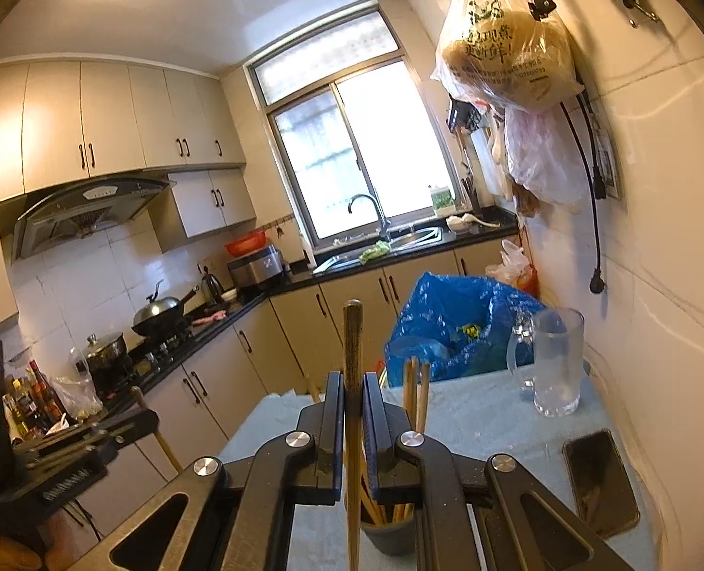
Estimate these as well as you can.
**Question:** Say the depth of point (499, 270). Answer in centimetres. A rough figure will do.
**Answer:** Its depth is about 112 centimetres.

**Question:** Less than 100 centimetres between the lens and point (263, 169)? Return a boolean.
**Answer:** false

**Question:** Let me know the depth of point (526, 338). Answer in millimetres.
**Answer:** It's 363 millimetres away.

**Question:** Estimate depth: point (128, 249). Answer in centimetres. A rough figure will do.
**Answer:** Depth: 138 centimetres.

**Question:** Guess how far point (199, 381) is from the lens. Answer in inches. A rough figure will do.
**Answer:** About 45 inches from the camera.

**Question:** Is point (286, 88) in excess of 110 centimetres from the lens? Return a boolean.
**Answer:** true

